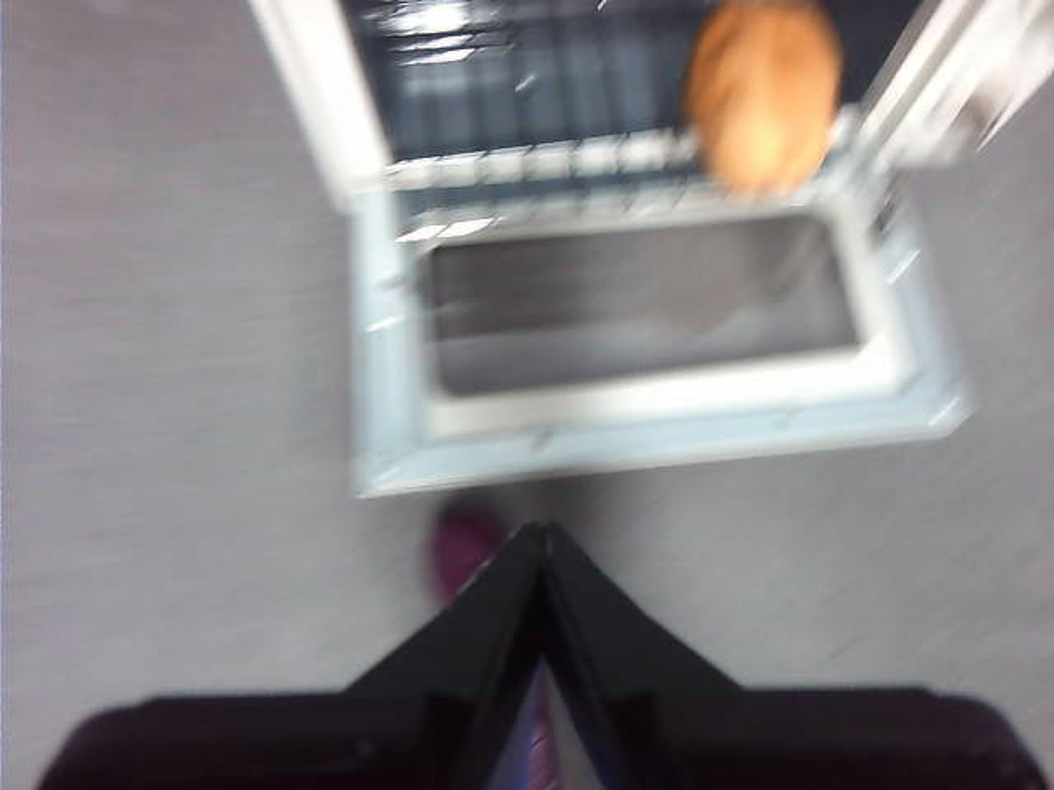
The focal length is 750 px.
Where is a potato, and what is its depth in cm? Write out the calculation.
Pixel: (766, 58)
Edges: (685, 97), (837, 97)
Size in pixels = 837 − 685 = 152 px
Real size ≈ 6.0 cm
Depth = focal length × real size / size in pixels = 750 × 6.0 / 152 = 29.6 cm
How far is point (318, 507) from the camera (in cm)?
39.4
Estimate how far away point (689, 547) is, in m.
0.39
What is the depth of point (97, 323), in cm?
42.1
